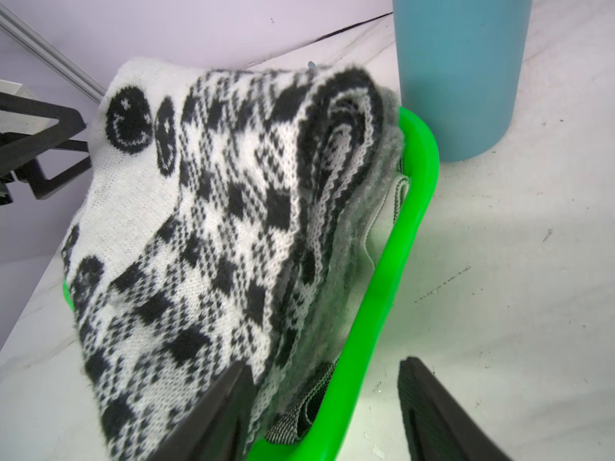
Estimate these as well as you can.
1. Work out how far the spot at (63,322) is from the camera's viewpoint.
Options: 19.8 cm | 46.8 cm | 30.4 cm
46.8 cm
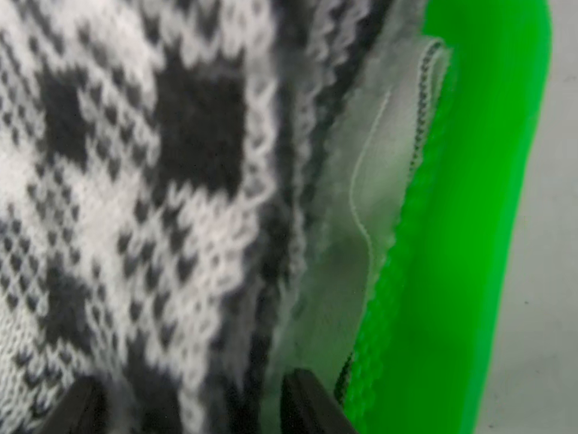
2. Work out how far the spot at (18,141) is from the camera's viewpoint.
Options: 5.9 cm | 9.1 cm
9.1 cm
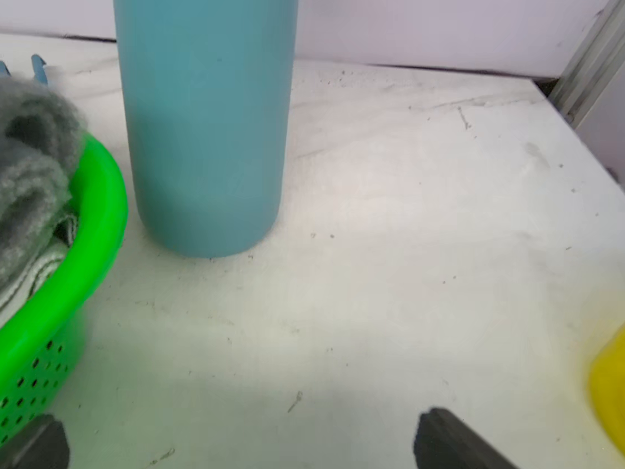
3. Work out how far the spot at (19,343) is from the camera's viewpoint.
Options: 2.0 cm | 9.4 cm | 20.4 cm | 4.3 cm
9.4 cm
